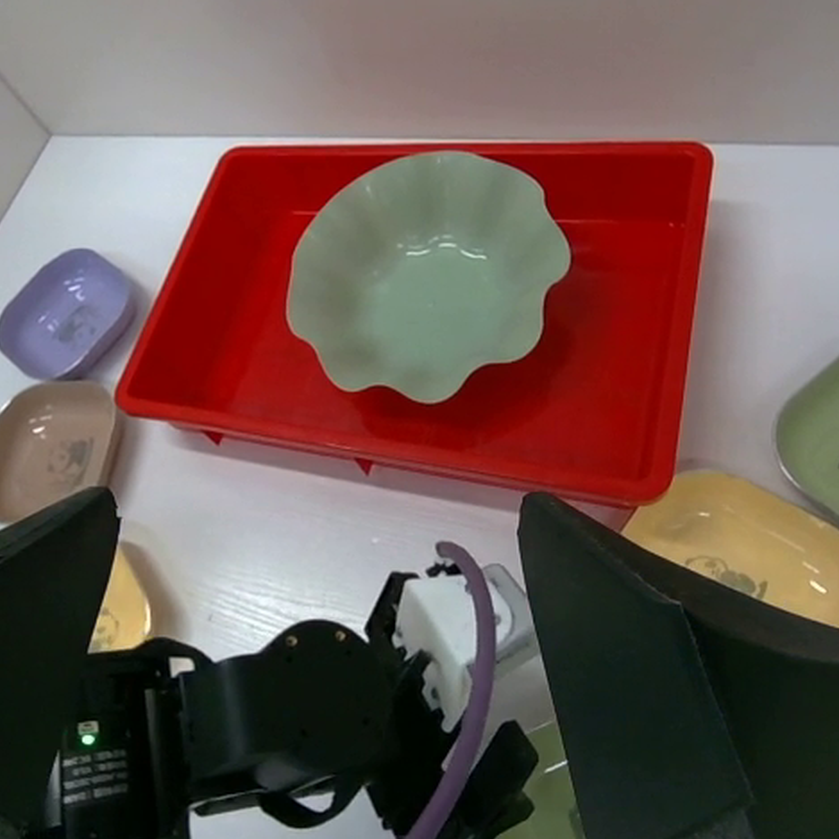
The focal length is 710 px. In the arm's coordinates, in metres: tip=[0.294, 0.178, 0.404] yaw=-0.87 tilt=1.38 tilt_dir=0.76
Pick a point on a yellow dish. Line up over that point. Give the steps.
Yellow dish: pixel (721, 526)
Where the gripper would land: (467, 653)
Error right in the image ≈ 0.147 m
Error up in the image ≈ 0.104 m
Image right, in the arm's axes = (cos(yaw), sin(yaw)) = (cos(-0.87), sin(-0.87)) = (0.645, -0.764)
Image up, in the arm's axes = (-sin(yaw), cos(yaw)) = (0.764, 0.645)
Move = error right · image right + error up · image up = 0.147 · (0.645, -0.764) + 0.104 · (0.764, 0.645) = (0.174, -0.045) m
New position = tip + move = (0.294, 0.178) + (0.174, -0.045) = (0.468, 0.133) m
Distance to move = √(0.174² + (-0.045)²) = 0.180 m
Lined up already (within 0.02 m)? 0.180 ≥ 0.02, so no
